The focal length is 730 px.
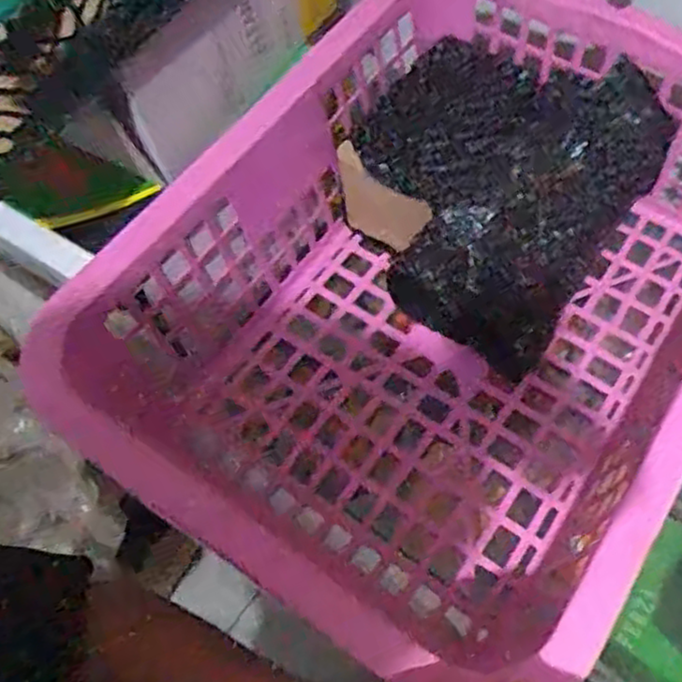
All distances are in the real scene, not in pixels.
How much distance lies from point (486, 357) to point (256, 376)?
0.16 meters

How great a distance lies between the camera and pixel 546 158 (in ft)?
1.52

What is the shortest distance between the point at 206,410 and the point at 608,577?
0.29m

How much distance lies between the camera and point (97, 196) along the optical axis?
43.9 cm

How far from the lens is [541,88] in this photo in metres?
0.49

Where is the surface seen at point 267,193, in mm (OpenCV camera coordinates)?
(-46, -96, 479)

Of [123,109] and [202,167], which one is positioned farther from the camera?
[202,167]

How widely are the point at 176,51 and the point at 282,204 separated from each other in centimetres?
13.0

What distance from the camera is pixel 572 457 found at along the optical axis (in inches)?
18.40

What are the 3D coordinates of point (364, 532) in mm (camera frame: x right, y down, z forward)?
(16, 120, 464)

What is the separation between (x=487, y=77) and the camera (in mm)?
509

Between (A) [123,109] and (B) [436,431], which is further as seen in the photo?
(B) [436,431]

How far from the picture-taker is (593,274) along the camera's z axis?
0.52 meters

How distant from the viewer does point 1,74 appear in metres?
0.32

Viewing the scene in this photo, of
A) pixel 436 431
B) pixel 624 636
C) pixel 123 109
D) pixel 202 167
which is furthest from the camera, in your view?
pixel 624 636

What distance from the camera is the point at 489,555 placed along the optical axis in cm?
44.7

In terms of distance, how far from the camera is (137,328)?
0.45m

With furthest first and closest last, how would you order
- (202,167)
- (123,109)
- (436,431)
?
(436,431)
(202,167)
(123,109)

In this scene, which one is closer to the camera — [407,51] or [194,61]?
[194,61]

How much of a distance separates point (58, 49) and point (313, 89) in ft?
0.59

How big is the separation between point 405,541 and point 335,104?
287mm

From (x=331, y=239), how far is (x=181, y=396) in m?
0.16

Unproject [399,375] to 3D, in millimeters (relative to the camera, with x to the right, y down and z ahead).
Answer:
(41, 23, 507)
